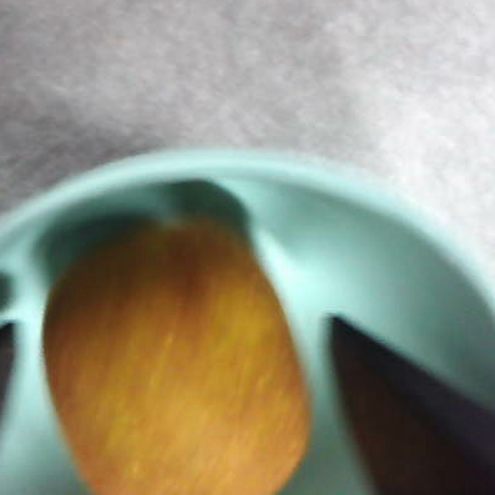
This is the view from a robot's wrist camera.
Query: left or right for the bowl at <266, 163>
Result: Right
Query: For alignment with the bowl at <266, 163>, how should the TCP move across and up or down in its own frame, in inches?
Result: Right: 0.9 in / up: 1.1 in
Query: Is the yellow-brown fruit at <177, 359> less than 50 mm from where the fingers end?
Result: Yes
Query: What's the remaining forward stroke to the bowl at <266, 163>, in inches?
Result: 1.3 in
